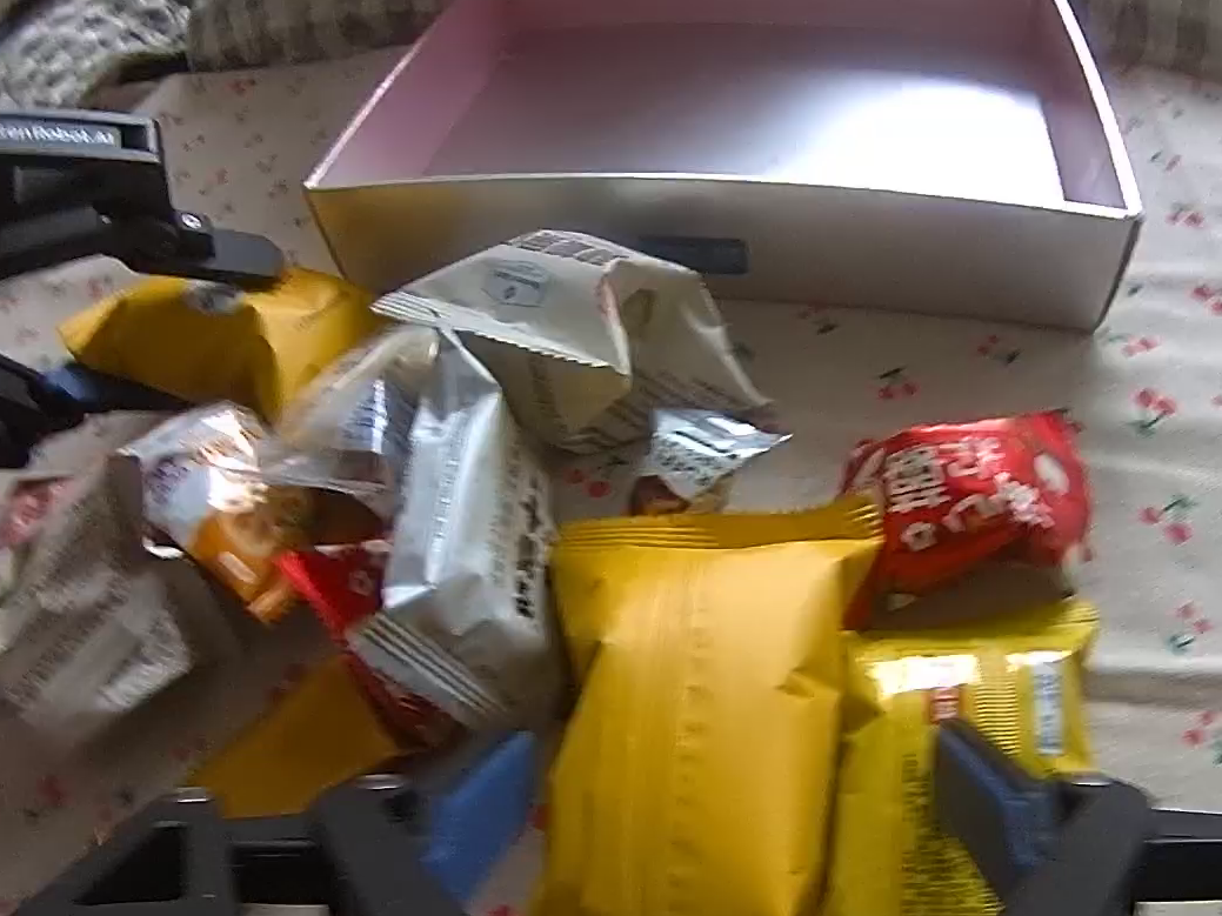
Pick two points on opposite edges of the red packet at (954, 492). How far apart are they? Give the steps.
Actual span ~ 3.3 cm
Edges: (936, 424), (976, 571)
Span in pixels = sqrt((976 - 936)**2 + (571 - 424)**2) = 152 px
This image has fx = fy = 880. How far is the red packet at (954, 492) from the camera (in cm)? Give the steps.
Distance from the camera = focal length * actual span / span in pixels = 880 * 3.3 / 152 = 19.1 cm
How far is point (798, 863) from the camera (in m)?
0.131
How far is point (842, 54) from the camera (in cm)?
34.4
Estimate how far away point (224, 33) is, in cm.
38.4
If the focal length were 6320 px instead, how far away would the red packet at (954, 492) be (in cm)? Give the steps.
Distance from the camera = focal length * actual span / span in pixels = 6320 * 3.3 / 152 = 137.2 cm
